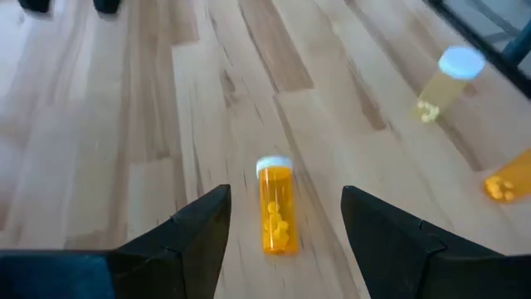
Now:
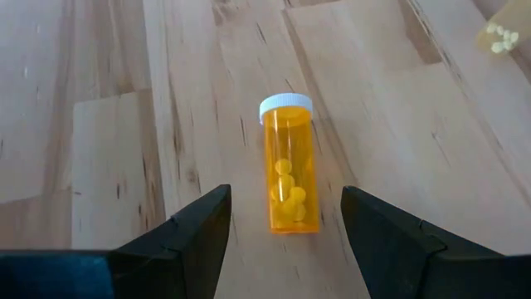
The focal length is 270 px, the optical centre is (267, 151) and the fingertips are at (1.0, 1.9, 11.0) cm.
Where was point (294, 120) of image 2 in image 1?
[279, 174]
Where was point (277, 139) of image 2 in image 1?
[268, 188]
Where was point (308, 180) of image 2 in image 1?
[289, 215]
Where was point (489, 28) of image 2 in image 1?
[419, 104]
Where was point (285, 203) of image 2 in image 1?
[274, 232]
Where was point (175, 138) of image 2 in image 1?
[198, 191]
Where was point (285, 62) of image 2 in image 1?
[275, 133]
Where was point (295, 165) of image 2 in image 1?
[281, 206]
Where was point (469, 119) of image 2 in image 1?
[407, 168]
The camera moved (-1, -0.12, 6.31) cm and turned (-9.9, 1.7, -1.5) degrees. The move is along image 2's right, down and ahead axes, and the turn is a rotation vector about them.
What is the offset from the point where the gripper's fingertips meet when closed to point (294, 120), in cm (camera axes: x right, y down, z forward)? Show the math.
Same point in image 1: (279, 174)
Lens distortion: small
With the camera's turn undone = (279, 174) rotated by (9.9, -1.7, 1.5) degrees = (271, 127)
Parallax in x = 271 - 294 = -23 px
Pixels from centre = 271 - 267 = 4 px
Depth = (focal length · move right - pixels from centre · move ahead) / parallax = (270 · (-1) - 4 · 6.31) / (-23) = (-270 - 25.24) / (-23) = -295.24 / (-23) = 12.8 cm
Right of the camera = (x - centre x) · depth / focal length = (294 - 267) · 12.8 / 270 = 1.3 cm
Down from the camera = (y - centre y) · depth / focal length = (120 - 151) · 12.8 / 270 = -1.5 cm
From the fingertips = (right, down, depth) - fingertips = (1.3, -1.5, 12.8) - (1.0, 1.9, 11.0) = (0.3, -3.4, 1.8) cm
Between the fingers? no
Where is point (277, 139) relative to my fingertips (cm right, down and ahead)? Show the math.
Same point in image 1: (268, 188)
Lens distortion: small
With the camera's turn undone = (268, 188) rotated by (9.9, -1.7, 1.5) degrees = (260, 141)
Parallax in x = 260 - 277 = -17 px
Pixels from centre = 260 - 267 = -7 px
Depth = (focal length · move right - pixels from centre · move ahead) / parallax = (270 · (-1) - (-7) · 6.31) / (-17) = (-270 - (-44.17)) / (-17) = -225.83 / (-17) = 13.3 cm
Right of the camera = (x - centre x) · depth / focal length = (277 - 267) · 13.3 / 270 = 0.5 cm
Down from the camera = (y - centre y) · depth / focal length = (139 - 151) · 13.3 / 270 = -0.6 cm
From the fingertips = (right, down, depth) - fingertips = (0.5, -0.6, 13.3) - (1.0, 1.9, 11.0) = (-0.5, -2.5, 2.3) cm
Between the fingers? no
